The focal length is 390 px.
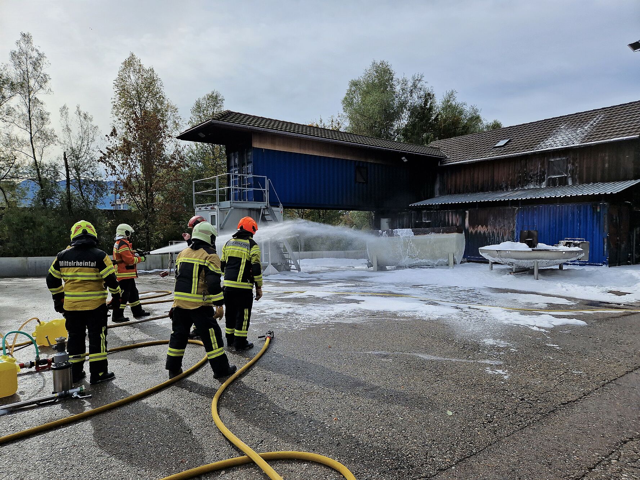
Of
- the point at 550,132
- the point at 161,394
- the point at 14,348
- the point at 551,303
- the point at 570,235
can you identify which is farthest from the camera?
the point at 550,132

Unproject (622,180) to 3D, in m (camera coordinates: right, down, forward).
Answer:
(13.12, -2.56, 16.95)

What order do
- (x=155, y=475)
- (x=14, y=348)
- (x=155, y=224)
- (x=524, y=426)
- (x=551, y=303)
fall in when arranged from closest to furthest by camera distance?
(x=155, y=475) < (x=524, y=426) < (x=14, y=348) < (x=551, y=303) < (x=155, y=224)

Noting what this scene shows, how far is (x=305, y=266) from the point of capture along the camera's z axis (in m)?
19.8

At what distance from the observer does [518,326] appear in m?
6.95

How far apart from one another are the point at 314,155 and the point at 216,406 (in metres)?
17.0

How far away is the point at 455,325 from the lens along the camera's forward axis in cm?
707

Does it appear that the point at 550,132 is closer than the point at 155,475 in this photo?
No

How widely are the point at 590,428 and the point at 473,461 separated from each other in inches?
49.0

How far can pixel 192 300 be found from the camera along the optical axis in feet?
15.1

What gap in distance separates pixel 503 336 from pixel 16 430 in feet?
20.6

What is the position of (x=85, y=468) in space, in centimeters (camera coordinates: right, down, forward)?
(-169, 164, 281)

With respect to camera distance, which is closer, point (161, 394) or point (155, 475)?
point (155, 475)

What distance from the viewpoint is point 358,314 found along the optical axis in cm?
810

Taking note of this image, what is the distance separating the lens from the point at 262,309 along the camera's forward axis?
8867 mm

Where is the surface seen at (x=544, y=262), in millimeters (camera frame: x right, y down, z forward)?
(7372, 732, 12820)

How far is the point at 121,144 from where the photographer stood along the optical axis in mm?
23422

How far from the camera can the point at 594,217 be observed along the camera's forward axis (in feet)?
53.3

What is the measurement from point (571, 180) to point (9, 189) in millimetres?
31245

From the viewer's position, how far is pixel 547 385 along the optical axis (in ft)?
13.9

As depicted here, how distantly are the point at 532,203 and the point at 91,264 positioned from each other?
61.4ft

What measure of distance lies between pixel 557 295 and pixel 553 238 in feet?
26.7

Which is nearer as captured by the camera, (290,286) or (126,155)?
(290,286)
